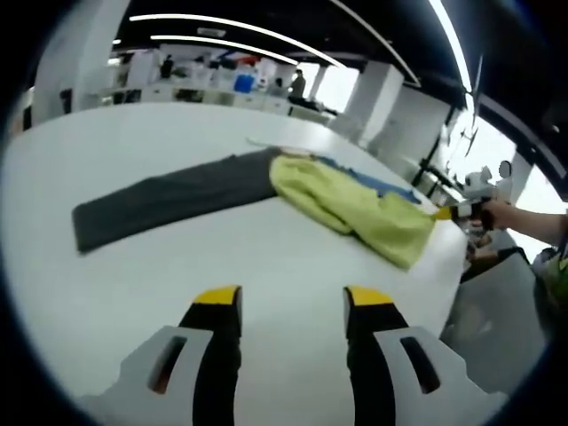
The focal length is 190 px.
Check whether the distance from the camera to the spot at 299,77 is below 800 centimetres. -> Yes
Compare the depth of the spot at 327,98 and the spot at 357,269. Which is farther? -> The spot at 327,98
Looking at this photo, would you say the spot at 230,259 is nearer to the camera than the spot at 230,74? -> Yes
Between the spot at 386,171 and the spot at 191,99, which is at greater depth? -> The spot at 191,99
